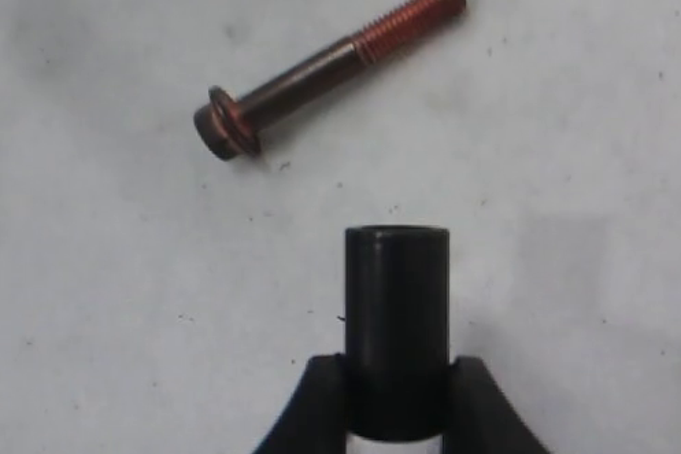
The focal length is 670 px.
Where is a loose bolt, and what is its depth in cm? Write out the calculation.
Position in the image: (330, 69)
Edge pixels: (201, 136), (463, 14)
Span in pixels = √((463 − 201)² + (136 − 14)²) = 289 px
Real span ≈ 7.3 cm
Depth = focal length × real span / span in pixels = 670 × 7.3 / 289 = 16.9 cm
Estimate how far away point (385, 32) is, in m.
0.17
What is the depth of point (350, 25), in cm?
17.9
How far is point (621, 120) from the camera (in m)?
0.16
